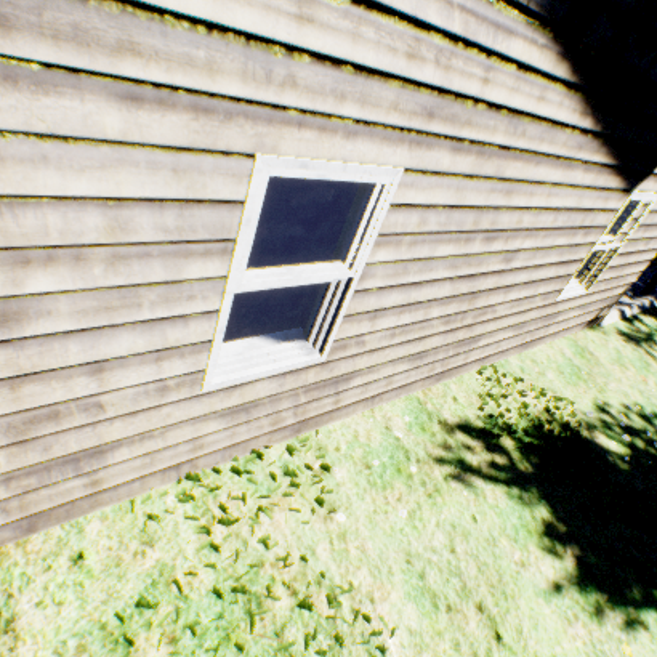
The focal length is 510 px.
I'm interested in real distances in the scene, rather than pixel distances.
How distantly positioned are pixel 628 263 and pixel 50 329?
787 cm

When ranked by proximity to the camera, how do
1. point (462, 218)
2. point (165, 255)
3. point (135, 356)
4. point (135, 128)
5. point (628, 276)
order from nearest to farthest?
1. point (135, 128)
2. point (165, 255)
3. point (135, 356)
4. point (462, 218)
5. point (628, 276)

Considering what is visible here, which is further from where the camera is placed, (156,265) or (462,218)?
(462,218)

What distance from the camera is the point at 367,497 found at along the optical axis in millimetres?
4360

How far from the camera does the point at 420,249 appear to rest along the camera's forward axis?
3880mm

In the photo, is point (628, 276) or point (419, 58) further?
point (628, 276)

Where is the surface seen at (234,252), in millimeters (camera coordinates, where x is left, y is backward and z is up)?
(471, -2837, 386)

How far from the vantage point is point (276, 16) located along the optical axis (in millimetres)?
2201

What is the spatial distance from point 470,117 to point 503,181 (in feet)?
2.85

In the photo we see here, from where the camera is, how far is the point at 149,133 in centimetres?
222

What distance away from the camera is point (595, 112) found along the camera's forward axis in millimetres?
4088

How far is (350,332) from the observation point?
13.3ft

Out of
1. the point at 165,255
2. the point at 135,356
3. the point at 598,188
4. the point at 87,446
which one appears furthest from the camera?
the point at 598,188

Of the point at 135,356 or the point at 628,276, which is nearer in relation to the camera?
the point at 135,356

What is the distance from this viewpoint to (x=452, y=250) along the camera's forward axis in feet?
13.7

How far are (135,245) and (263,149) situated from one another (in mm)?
737

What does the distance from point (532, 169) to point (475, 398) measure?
2863 mm

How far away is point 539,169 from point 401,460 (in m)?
2.86

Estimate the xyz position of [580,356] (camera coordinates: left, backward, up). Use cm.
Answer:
(-406, -776, -45)

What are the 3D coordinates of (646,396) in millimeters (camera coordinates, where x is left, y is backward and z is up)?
(-5027, -7443, -1072)

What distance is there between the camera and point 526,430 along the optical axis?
573 cm

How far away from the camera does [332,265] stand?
740cm

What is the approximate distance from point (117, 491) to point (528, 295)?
4647 millimetres
